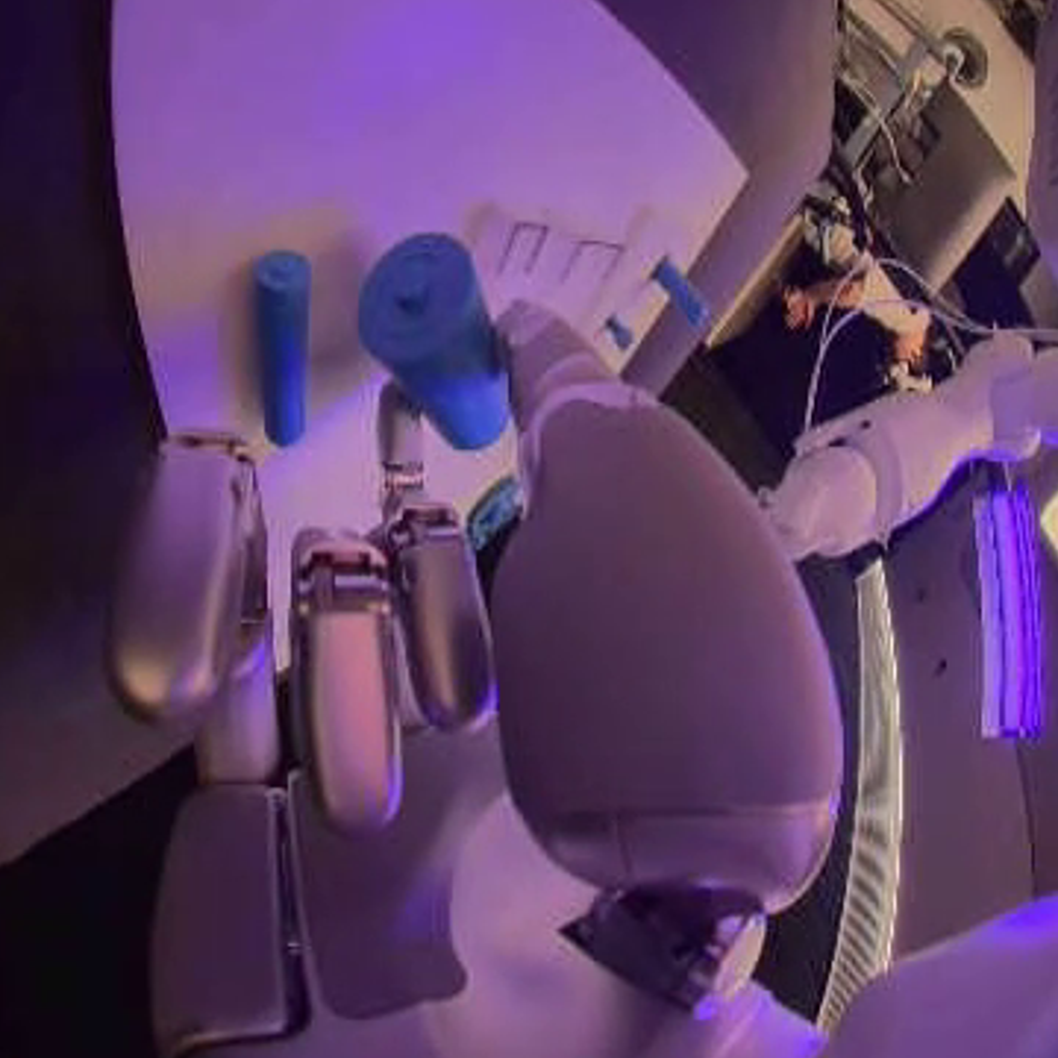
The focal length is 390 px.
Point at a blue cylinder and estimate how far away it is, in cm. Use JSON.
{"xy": [280, 277], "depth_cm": 8.0}
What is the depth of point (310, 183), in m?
0.079
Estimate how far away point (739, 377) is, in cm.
224.5
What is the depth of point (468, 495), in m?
0.324
